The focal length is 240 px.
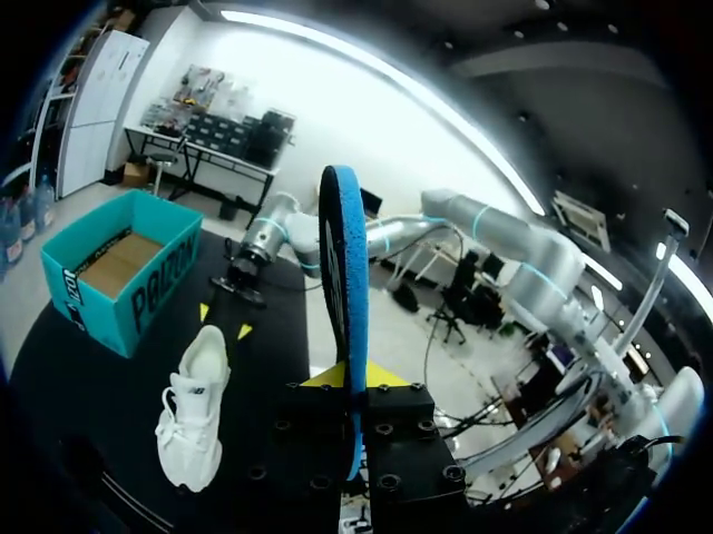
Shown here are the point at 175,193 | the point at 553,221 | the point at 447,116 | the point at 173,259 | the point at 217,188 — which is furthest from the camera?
the point at 553,221

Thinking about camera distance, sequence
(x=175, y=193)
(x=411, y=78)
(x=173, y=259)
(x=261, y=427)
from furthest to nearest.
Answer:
(x=175, y=193), (x=411, y=78), (x=173, y=259), (x=261, y=427)

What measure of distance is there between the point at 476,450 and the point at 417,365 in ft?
3.438

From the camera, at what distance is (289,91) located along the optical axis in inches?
83.35

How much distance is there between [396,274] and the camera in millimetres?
3232

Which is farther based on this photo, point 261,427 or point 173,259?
point 173,259

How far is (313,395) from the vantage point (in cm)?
8.0

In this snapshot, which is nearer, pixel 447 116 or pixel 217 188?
pixel 447 116

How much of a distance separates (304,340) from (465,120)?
123.23 inches

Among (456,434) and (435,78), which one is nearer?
(456,434)

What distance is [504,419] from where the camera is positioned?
6.104ft

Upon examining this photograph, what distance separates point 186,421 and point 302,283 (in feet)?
2.116

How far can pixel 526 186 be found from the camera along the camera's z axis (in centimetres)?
288.2

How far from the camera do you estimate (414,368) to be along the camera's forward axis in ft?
6.620

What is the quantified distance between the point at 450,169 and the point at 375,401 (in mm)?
3571

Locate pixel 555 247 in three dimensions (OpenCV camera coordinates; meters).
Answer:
(0.347, -0.045, 0.302)

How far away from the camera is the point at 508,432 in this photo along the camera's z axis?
1.752 metres

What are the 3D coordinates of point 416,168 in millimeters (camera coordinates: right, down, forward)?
(806, -1434, 2925)

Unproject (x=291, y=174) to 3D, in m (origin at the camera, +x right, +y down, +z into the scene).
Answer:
(-0.833, -1.256, 2.711)

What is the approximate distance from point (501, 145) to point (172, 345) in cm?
384.4

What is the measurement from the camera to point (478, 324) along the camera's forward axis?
327.7 cm

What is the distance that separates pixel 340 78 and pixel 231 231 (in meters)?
2.279

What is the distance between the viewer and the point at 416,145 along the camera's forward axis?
9.024 feet
